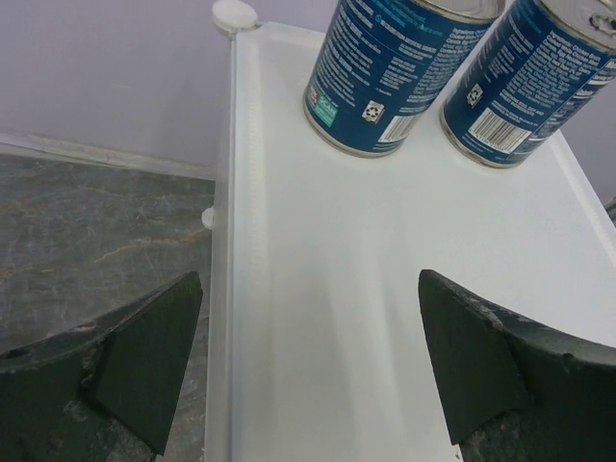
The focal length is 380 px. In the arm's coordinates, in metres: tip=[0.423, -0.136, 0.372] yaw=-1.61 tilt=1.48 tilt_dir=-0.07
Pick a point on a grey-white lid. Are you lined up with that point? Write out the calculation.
Grey-white lid: pixel (591, 18)
Where the gripper would land if lowered straight down: (282, 319)
Error right in the image ≈ 0.172 m
Error up in the image ≈ 0.177 m
Image right, in the arm's axes = (cos(yaw), sin(yaw)) = (cos(-1.61), sin(-1.61)) = (-0.039, -0.999)
Image up, in the arm's axes = (-sin(yaw), cos(yaw)) = (0.999, -0.039)
Move = error right × image right + error up × image up = 0.172 × (-0.039, -0.999) + 0.177 × (0.999, -0.039) = (0.170, -0.179) m
New position = tip + move = (0.423, -0.136) + (0.170, -0.179) = (0.593, -0.315) m
Length of the move = √(0.170² + (-0.179)²) = 0.247 m
Lined up (within 0.02 m)? 0.247 ≥ 0.02, so no
